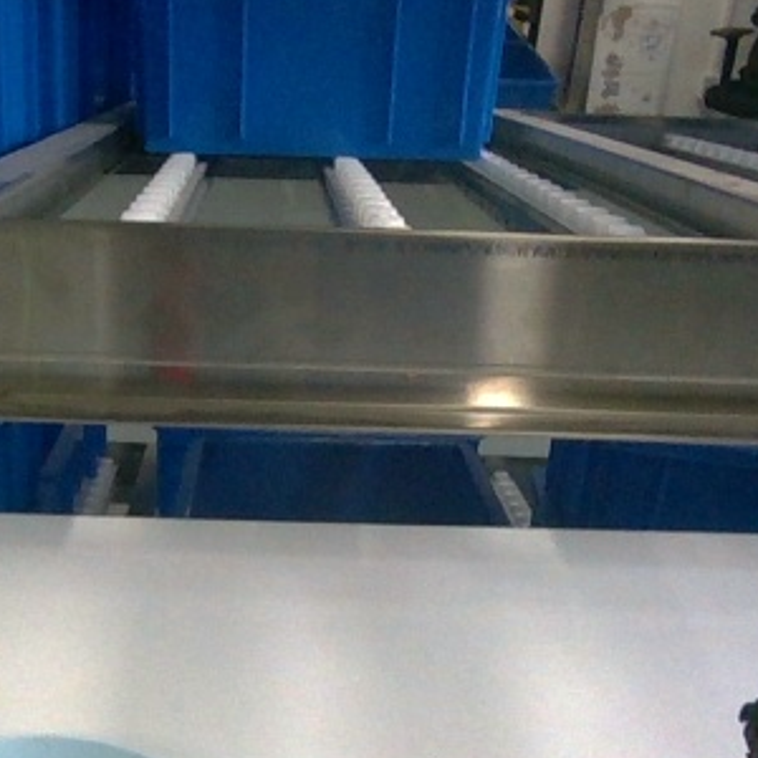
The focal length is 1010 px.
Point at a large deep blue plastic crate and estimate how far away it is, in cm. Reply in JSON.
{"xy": [238, 72], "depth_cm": 90.9}
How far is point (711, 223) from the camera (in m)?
0.686
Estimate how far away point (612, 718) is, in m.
0.449
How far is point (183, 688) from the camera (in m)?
0.457
